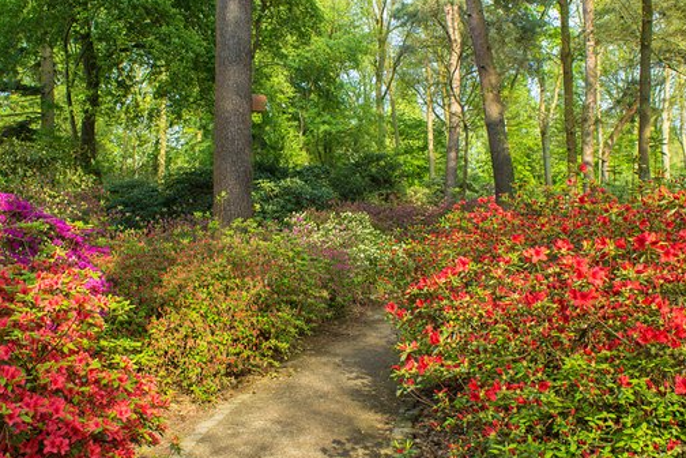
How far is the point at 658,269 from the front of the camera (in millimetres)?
2527

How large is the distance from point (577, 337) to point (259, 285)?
311cm

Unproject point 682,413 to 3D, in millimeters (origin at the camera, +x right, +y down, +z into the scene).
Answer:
(1141, 619, 2003)

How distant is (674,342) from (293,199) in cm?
976

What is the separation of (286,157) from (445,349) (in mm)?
18338

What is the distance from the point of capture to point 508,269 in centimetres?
329

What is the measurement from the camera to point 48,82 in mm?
14200

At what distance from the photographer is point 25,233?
4.10 metres

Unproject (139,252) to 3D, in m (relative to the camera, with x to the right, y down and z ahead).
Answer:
(-2.04, 0.24, 5.48)

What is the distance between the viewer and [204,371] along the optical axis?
442cm

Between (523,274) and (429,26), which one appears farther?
(429,26)

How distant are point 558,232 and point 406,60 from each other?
71.4 ft

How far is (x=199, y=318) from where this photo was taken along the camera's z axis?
182 inches

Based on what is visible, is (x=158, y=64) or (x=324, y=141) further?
(x=324, y=141)

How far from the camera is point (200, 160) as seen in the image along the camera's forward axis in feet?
65.8

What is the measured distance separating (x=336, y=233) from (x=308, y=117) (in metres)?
13.5

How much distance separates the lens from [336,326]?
6583 mm

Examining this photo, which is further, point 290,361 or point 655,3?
point 655,3

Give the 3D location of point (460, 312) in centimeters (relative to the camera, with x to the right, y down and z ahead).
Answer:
(60, 43, 294)

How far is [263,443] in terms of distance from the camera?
362cm

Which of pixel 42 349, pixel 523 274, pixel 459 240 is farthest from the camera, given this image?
pixel 459 240

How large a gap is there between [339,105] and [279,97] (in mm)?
3912

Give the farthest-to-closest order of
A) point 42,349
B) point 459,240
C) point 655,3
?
point 655,3
point 459,240
point 42,349
